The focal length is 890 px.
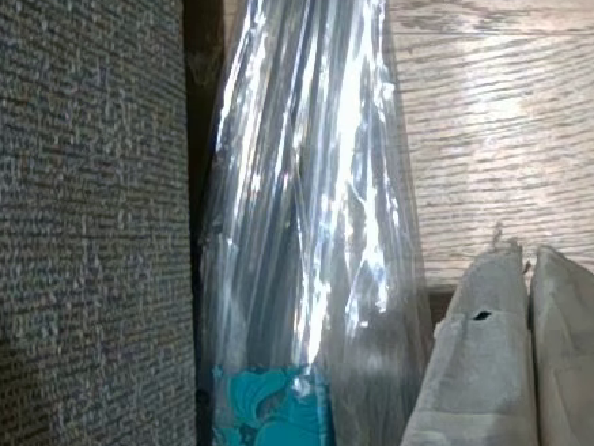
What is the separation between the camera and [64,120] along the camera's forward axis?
0.312 metres

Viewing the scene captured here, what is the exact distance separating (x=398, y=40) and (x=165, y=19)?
0.171 m

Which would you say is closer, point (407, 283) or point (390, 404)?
point (390, 404)

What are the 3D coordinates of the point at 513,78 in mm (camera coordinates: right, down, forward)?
(131, -87, 526)

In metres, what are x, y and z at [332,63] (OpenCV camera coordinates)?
(0.022, -0.090, 0.515)

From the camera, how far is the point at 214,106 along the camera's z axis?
532 millimetres

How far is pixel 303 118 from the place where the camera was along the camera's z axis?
1.670ft

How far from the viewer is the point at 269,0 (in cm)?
51.6

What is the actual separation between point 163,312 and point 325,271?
113mm

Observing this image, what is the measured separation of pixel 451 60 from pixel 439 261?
121 millimetres

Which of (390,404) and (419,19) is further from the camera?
(419,19)

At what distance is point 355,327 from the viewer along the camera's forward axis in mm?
478

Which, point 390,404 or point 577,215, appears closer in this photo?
point 390,404

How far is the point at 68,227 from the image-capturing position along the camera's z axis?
310 millimetres

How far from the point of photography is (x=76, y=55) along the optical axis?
32.1 cm

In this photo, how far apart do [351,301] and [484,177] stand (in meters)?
0.119

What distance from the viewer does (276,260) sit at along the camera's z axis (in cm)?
48.2

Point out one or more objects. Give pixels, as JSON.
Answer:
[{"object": "clear plastic-wrapped umbrella", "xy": [303, 226]}]
